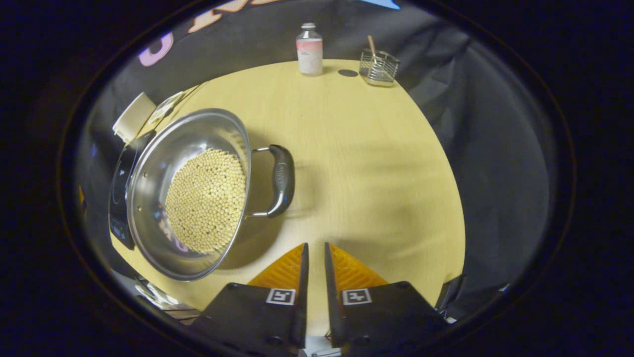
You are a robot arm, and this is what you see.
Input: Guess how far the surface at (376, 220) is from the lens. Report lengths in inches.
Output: 7.6 in
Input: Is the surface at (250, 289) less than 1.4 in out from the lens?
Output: no
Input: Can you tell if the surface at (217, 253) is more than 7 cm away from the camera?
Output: yes
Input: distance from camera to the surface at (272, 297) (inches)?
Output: 2.3 in
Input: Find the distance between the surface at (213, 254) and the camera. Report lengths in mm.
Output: 156 mm
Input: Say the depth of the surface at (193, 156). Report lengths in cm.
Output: 22.0 cm
